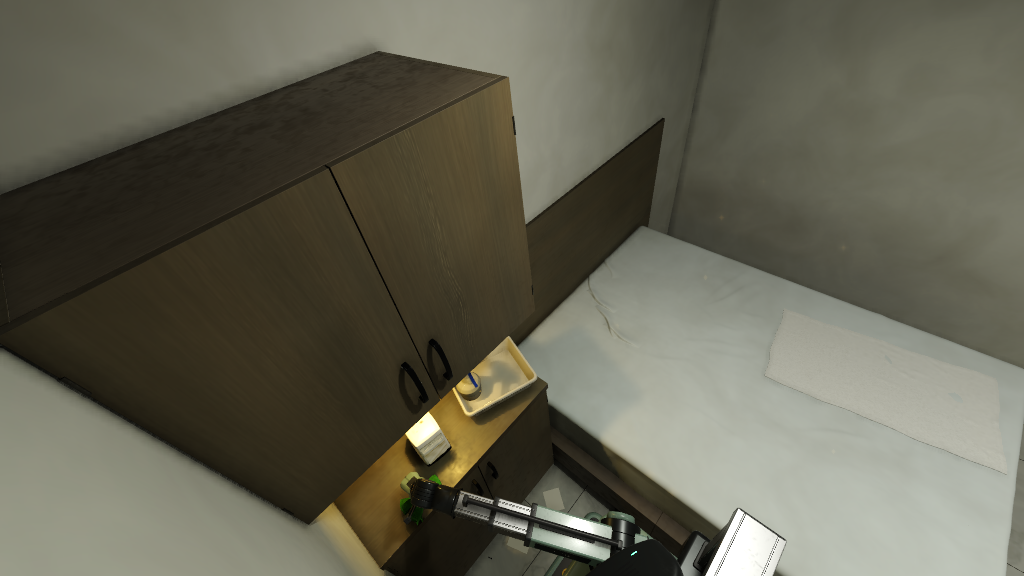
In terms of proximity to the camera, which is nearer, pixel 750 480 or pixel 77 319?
pixel 77 319

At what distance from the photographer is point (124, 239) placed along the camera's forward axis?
547 millimetres

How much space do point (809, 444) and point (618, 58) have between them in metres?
1.923

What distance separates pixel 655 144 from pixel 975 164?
5.036 ft

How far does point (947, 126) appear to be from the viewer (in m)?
2.008

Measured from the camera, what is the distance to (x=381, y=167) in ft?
2.267

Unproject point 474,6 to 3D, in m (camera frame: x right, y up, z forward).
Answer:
(-0.113, 0.849, 1.219)

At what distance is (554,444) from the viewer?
7.002 feet

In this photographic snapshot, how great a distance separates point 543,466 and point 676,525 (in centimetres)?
68.2

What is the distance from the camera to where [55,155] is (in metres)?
0.726

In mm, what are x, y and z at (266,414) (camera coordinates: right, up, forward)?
(-444, -229, 731)

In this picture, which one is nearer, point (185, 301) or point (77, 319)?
point (77, 319)

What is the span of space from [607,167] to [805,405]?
150.5cm

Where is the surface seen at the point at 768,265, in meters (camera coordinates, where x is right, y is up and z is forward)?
(1.964, 0.172, 3.094)

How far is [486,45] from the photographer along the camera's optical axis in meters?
1.311

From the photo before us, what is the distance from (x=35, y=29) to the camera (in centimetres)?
65.3

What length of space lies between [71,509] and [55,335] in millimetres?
232

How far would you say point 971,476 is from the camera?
1597mm

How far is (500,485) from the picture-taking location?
5.932 feet

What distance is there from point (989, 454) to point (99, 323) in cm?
277.1

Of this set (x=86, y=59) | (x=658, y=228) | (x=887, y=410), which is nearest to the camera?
(x=86, y=59)

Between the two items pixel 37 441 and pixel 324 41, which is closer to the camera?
pixel 37 441

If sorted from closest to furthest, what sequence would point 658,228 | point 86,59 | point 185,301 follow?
1. point 185,301
2. point 86,59
3. point 658,228
